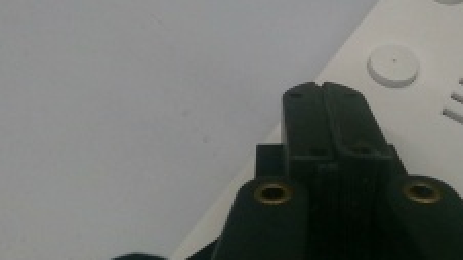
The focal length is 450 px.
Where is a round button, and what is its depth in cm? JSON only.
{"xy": [392, 64], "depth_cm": 12.9}
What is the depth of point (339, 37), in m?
0.18
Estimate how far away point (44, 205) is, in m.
0.14
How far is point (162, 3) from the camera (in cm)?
19.4
